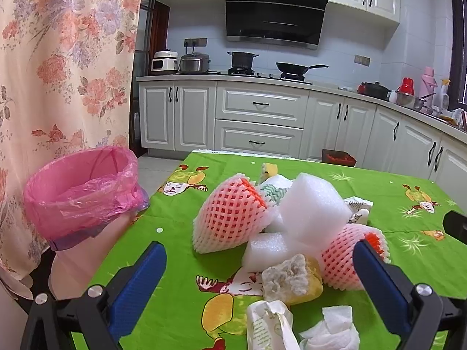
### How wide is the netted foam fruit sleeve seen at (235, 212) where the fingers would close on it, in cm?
7.3 cm

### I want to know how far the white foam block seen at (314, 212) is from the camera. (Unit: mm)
229 mm

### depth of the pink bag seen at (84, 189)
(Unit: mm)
250 mm

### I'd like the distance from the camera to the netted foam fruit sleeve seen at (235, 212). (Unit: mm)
265 mm

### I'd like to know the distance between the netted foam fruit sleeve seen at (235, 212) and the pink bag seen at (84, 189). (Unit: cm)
22.1 cm

